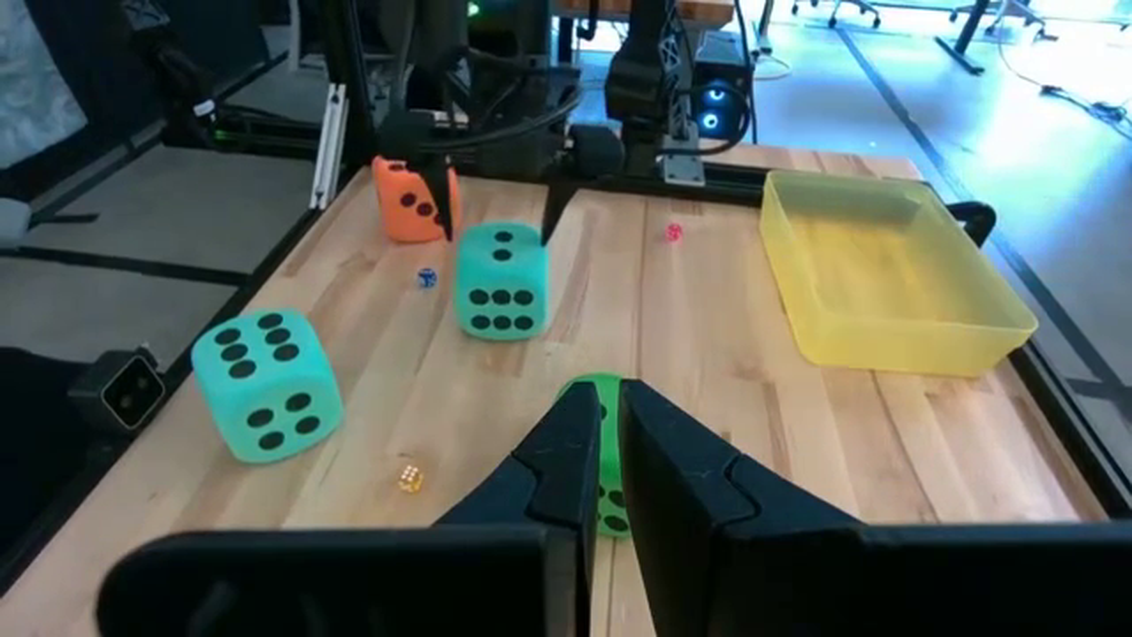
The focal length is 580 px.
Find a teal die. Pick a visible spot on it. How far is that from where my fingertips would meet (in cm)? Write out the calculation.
Where the fingertips would meet: at (618, 413), depth ≈ 10.9 cm
Teal die: at (266, 374), depth ≈ 37.9 cm
Forward = object depth − fingertip depth = 37.9 − 10.9 = 27.0 cm
Right of the fingertips ≈ -20.6 cm
Down from the fingertips ≈ 2.1 cm
Total distance = √(forward² + right² + down²) = √(27.0² + (-20.6)² + 2.1²) = 34.0 cm
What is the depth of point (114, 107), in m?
2.39
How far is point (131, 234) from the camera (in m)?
2.05
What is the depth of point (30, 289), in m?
1.80
